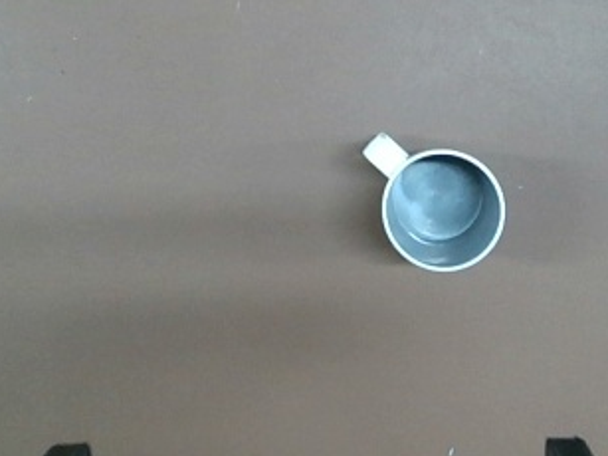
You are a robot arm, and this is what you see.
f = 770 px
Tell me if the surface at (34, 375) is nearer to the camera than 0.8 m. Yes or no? yes
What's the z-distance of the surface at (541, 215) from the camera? Close to 0.593 m.
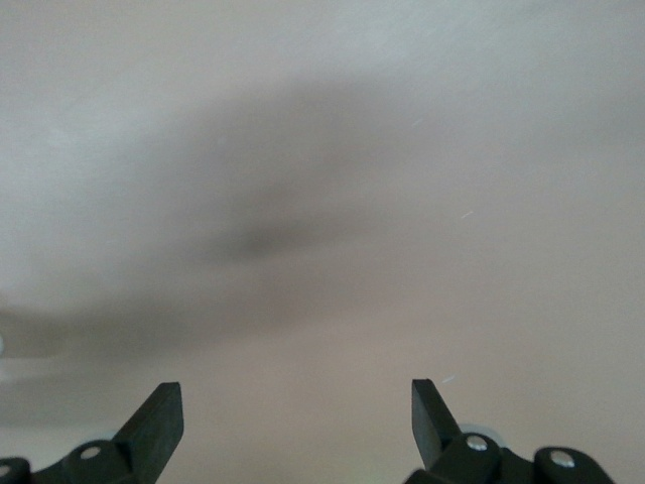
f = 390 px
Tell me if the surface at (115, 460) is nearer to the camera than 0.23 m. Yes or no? yes
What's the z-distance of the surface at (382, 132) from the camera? Close to 0.383 m.
